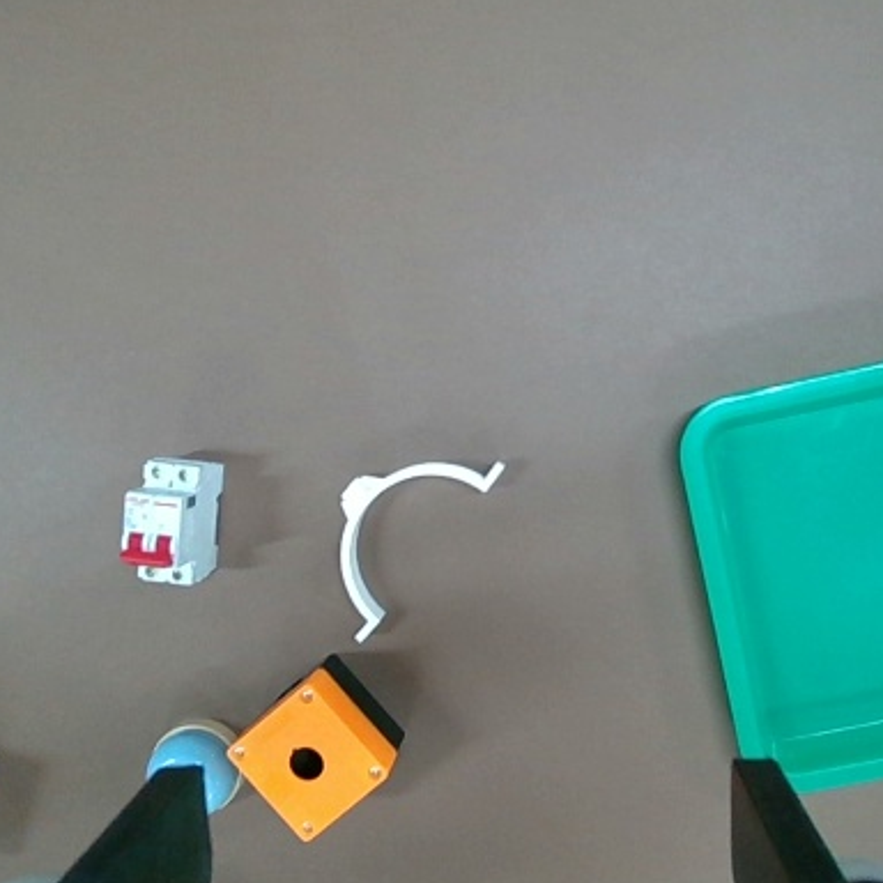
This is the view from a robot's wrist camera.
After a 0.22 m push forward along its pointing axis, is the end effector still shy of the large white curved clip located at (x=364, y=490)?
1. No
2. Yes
2.
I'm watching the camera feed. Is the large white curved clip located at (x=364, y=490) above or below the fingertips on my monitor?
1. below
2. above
2.
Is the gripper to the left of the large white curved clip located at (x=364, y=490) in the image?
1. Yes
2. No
2.
